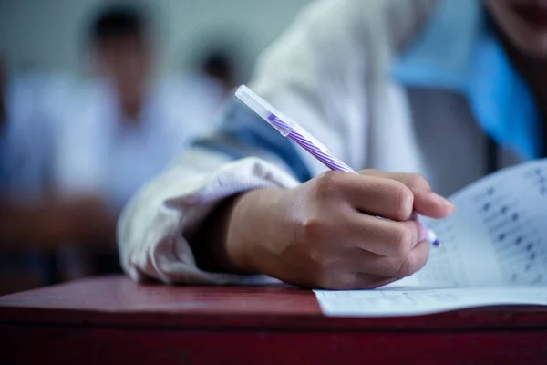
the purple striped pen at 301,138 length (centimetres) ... 13.8
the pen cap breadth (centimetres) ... 0.8
